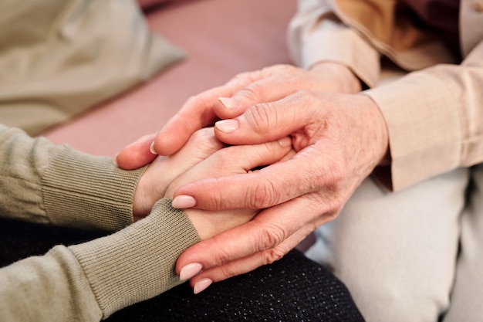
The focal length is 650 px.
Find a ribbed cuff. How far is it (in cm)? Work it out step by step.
Location: (137, 259)
Opposite edges: (92, 289), (190, 222)
Span in the image = √((190 - 92)² + (289 - 222)²) = 119 px
Physical span ≈ 7.5 cm
Depth = focal length × physical span / span in the image = 650 × 7.5 / 119 = 41.0 cm
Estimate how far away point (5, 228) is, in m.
0.465
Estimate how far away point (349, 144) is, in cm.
45.5
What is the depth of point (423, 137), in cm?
47.9
